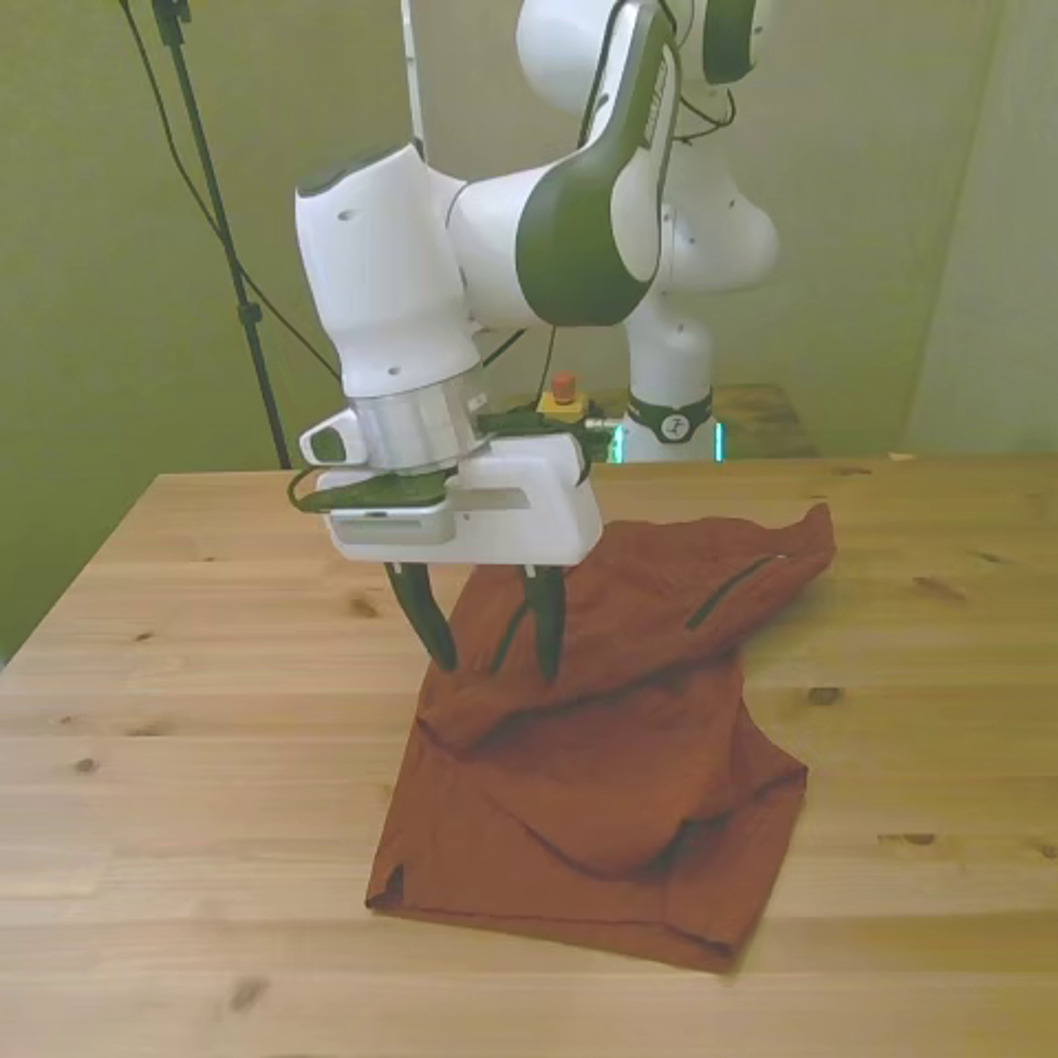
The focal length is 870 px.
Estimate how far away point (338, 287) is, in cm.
48.5
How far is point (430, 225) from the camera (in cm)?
49.0
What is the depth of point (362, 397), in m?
0.521
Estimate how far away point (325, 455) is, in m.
0.568
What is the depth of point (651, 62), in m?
0.563
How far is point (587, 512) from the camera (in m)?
0.538
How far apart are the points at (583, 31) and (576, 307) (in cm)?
22.6
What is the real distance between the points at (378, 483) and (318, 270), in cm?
14.6
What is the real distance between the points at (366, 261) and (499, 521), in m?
0.169
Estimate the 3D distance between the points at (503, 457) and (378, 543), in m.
0.136
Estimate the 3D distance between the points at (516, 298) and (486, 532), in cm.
14.4
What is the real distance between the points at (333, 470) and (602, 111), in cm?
28.5
